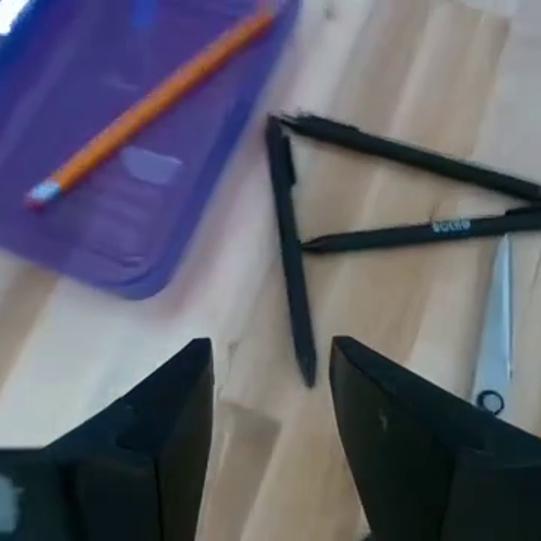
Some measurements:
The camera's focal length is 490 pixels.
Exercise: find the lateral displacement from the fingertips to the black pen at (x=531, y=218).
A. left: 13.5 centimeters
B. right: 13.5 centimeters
B
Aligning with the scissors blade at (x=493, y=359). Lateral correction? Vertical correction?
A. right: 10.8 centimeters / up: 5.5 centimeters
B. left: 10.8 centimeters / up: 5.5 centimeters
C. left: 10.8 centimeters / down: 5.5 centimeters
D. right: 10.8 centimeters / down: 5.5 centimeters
D
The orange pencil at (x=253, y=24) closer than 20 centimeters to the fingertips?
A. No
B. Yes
A
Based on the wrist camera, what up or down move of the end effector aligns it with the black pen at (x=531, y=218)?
up: 0.1 centimeters
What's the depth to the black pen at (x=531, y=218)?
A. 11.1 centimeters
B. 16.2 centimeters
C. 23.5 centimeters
C
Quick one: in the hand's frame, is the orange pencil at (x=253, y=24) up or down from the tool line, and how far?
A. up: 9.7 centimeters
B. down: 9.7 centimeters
A
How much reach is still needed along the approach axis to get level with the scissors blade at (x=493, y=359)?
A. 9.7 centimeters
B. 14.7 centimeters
A
